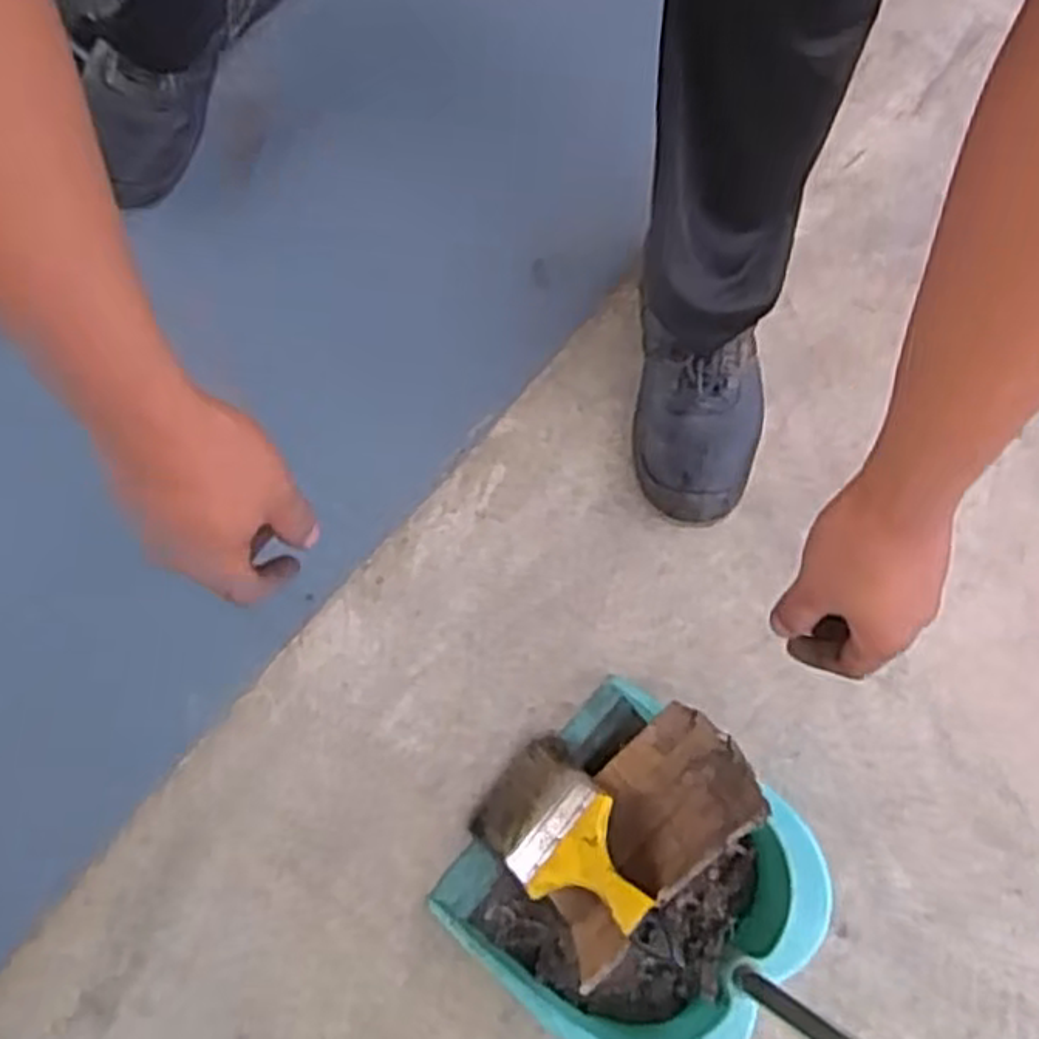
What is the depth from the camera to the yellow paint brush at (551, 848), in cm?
80.3
